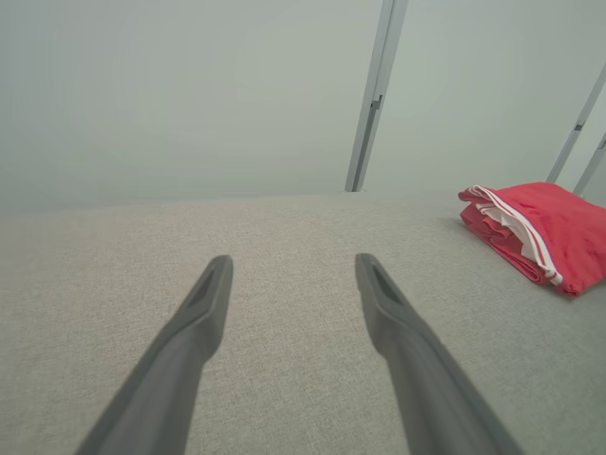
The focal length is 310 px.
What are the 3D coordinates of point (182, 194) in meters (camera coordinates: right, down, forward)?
(-0.269, -0.072, 0.685)

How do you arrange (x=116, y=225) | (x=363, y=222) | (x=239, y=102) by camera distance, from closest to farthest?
(x=116, y=225), (x=363, y=222), (x=239, y=102)

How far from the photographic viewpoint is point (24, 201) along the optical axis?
1.841ft

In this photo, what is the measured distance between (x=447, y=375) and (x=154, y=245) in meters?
0.32

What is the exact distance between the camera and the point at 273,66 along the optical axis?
627mm

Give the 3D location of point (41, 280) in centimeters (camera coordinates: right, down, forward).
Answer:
(-22.4, 4.6, 25.8)

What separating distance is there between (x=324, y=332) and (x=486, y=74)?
0.95 meters

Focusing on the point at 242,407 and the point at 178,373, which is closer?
the point at 178,373

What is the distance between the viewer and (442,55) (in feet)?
2.58

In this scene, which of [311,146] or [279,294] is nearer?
[279,294]

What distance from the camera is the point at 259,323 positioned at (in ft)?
0.81

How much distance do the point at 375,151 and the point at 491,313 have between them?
63.5 cm

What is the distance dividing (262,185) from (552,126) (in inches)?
41.71

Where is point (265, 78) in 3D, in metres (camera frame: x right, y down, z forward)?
(-0.078, -0.308, 0.633)

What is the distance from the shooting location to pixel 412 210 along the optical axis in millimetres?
489

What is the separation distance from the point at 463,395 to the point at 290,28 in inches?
27.22

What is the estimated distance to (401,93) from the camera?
798 millimetres

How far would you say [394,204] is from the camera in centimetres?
49.6

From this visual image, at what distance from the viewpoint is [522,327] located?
29.8 cm

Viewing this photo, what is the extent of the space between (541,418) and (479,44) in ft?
2.97

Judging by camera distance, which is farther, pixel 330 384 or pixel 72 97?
pixel 72 97

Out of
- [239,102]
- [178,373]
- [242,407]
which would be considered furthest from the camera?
[239,102]

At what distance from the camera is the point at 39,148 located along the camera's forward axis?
0.53 meters
